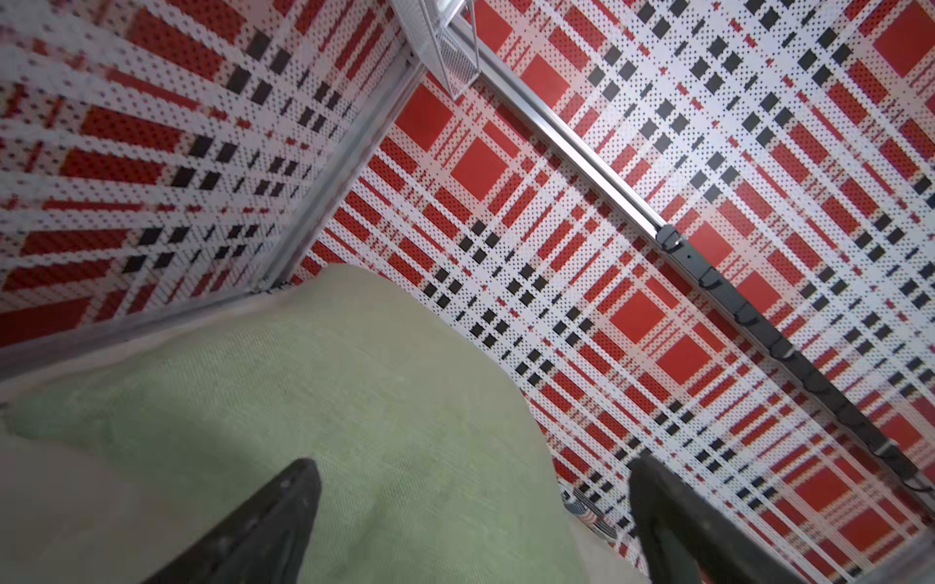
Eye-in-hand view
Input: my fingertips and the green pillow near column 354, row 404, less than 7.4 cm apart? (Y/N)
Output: N
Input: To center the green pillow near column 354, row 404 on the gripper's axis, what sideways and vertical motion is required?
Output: 8.8 cm left and 9.5 cm down
